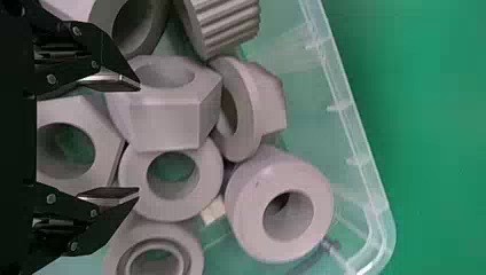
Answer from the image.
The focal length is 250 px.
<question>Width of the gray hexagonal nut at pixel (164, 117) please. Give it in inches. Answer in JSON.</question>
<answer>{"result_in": 3.6}</answer>
